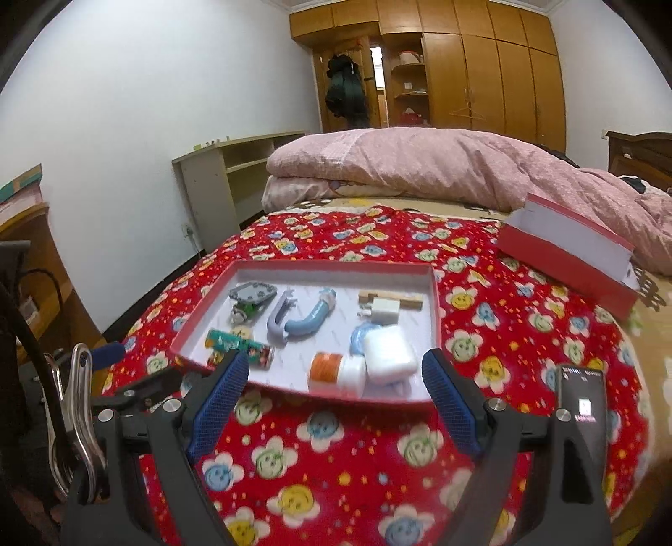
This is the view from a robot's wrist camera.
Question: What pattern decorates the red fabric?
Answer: It is covered in colourful flowers with smiling faces and small dots.

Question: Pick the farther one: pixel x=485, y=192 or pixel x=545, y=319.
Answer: Pixel x=485, y=192 is deeper.

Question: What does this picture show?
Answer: A gripper's view of a bedroom, with an open, shallow box of small objects on a red blanket, a bed behind it and wooden cupboards at the back.

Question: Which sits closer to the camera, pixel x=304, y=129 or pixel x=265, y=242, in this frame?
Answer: pixel x=265, y=242

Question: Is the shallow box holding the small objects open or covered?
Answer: Open

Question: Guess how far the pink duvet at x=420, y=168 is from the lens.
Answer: Looks like 67.3 cm.

